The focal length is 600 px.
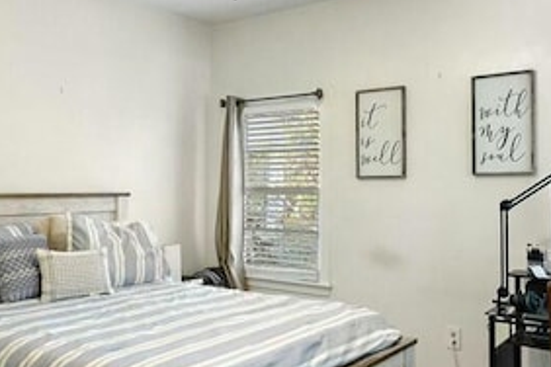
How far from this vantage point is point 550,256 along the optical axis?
10.7ft

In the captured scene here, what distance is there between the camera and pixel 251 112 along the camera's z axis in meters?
4.67

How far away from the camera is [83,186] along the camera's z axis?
12.9ft

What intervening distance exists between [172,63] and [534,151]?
2649 mm

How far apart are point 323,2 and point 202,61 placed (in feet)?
3.73

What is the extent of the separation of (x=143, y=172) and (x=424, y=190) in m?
1.99

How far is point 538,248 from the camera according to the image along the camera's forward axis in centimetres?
330

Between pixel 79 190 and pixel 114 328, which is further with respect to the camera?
pixel 79 190

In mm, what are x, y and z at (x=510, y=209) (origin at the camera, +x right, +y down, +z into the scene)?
(1368, 155, 3484)

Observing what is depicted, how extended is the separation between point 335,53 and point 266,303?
206 cm

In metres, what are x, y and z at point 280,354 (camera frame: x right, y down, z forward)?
(0.02, 0.61, 2.14)

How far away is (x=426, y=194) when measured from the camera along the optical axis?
3820mm

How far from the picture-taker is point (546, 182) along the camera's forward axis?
3.17 m

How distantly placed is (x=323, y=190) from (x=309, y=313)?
170cm

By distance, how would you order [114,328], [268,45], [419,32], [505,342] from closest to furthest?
1. [114,328]
2. [505,342]
3. [419,32]
4. [268,45]

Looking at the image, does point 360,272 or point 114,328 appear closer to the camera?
point 114,328

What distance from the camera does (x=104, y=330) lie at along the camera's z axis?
233 cm

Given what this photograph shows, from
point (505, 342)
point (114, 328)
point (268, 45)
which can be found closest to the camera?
point (114, 328)

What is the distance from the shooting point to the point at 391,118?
397cm

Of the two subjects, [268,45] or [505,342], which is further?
[268,45]

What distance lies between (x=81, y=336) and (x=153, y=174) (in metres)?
2.32

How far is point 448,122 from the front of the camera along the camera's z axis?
376 cm

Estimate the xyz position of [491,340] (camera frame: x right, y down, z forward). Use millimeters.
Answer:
(1062, 775, 2933)
